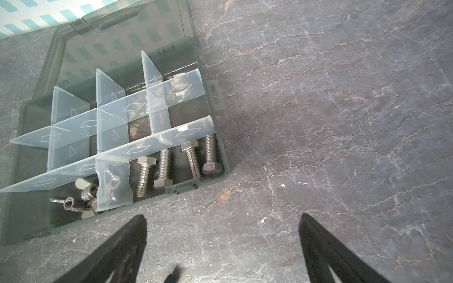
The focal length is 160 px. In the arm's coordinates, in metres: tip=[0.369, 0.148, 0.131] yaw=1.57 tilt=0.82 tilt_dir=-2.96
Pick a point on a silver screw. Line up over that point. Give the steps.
Silver screw: at (211, 167)
Going straight down, the gripper lands at: (238, 208)
Gap right in the image ≈ -0.030 m
Gap up in the image ≈ 0.046 m
Image right, in the arm's axes = (cos(yaw), sin(yaw)) = (cos(1.57), sin(1.57)) = (0.001, 1.000)
Image up, in the arm's axes = (-sin(yaw), cos(yaw)) = (-1.000, 0.001)
Move = gap right * image right + gap up * image up = -0.030 * (0.001, 1.000) + 0.046 * (-1.000, 0.001) = (-0.046, -0.030) m
New position = tip + move = (0.369, 0.148) + (-0.046, -0.030) = (0.323, 0.118) m
Distance to move = sqrt((-0.046)^2 + (-0.030)^2) = 0.055 m
Already lined up (within 0.02 m)? 0.055 >= 0.02, so no
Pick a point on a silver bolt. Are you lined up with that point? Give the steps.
Silver bolt: at (164, 182)
Going straight down, the gripper lands at: (238, 208)
Gap right in the image ≈ -0.092 m
Gap up in the image ≈ 0.031 m
Image right, in the arm's axes = (cos(yaw), sin(yaw)) = (cos(1.57), sin(1.57)) = (0.001, 1.000)
Image up, in the arm's axes = (-sin(yaw), cos(yaw)) = (-1.000, 0.001)
Move = gap right * image right + gap up * image up = -0.092 * (0.001, 1.000) + 0.031 * (-1.000, 0.001) = (-0.031, -0.092) m
New position = tip + move = (0.369, 0.148) + (-0.031, -0.092) = (0.338, 0.056) m
Distance to move = sqrt((-0.031)^2 + (-0.092)^2) = 0.097 m
Lined up (within 0.02 m)? 0.097 >= 0.02, so no
